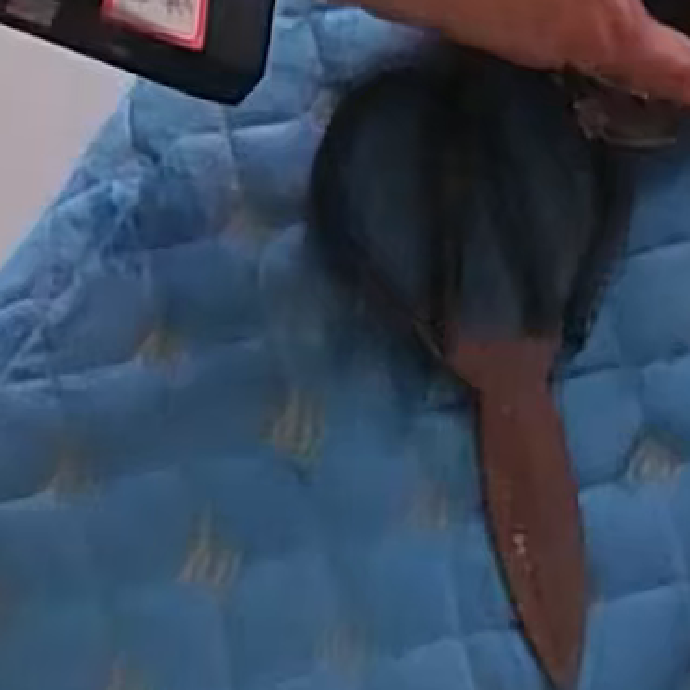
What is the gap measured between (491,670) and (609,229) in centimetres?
14.3

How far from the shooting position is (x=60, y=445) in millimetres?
399

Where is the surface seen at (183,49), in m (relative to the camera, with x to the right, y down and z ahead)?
(-0.039, -0.072, 0.303)

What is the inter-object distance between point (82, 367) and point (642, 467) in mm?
181

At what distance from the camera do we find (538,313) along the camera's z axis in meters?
0.39

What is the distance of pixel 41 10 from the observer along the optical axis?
11.68 inches

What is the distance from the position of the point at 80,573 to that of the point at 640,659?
0.18 metres

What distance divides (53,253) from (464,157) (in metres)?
0.14

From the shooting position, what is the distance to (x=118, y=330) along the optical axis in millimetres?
403

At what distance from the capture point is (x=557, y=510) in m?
0.38

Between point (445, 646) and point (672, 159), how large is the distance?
0.17 metres

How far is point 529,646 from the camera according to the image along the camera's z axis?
1.239 feet

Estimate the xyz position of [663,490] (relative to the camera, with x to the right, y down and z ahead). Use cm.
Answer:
(10.0, 4.6, 38.6)

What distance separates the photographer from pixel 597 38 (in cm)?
35.5

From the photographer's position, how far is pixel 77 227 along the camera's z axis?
41.9cm

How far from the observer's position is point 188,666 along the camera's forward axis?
38.6 centimetres

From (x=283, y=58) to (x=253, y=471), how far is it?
0.454 feet

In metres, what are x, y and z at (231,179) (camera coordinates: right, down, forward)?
(-0.037, -0.055, 0.412)
